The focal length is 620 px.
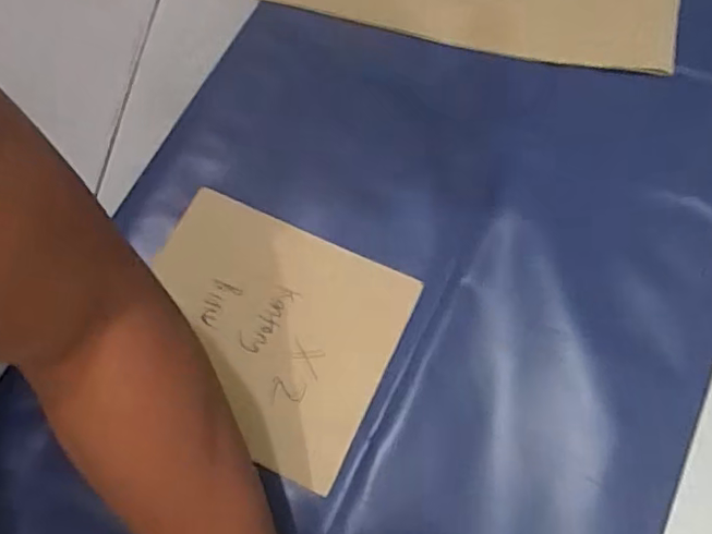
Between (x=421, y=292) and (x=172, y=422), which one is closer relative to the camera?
(x=172, y=422)

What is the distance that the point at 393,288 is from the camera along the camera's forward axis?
18.61 inches

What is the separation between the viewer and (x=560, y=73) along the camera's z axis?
1.740 feet

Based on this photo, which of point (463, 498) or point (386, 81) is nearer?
point (463, 498)

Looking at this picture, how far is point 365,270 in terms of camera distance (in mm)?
480

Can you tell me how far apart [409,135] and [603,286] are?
7.73 inches

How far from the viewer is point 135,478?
12.00 inches

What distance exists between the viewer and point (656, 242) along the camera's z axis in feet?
1.533

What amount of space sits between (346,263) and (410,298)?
5.7 centimetres

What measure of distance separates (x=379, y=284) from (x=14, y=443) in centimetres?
28.8

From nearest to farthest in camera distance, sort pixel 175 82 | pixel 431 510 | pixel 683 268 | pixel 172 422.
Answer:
pixel 172 422
pixel 431 510
pixel 683 268
pixel 175 82

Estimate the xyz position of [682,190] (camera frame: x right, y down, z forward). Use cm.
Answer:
(24.9, -5.9, 47.5)

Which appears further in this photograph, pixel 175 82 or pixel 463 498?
pixel 175 82

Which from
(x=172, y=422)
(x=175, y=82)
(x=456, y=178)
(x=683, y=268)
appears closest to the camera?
(x=172, y=422)

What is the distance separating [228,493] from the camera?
0.323 m

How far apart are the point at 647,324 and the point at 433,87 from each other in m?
0.259

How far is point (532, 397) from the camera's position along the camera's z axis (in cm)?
44.2

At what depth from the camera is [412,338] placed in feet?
1.508

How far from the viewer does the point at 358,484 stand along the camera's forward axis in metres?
0.425

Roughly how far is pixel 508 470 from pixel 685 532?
4.89 inches

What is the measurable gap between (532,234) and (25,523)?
1.378 ft

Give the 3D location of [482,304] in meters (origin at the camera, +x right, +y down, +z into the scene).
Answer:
(0.094, 0.028, 0.466)

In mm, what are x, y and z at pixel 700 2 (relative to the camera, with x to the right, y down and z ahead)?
(304, -234, 551)
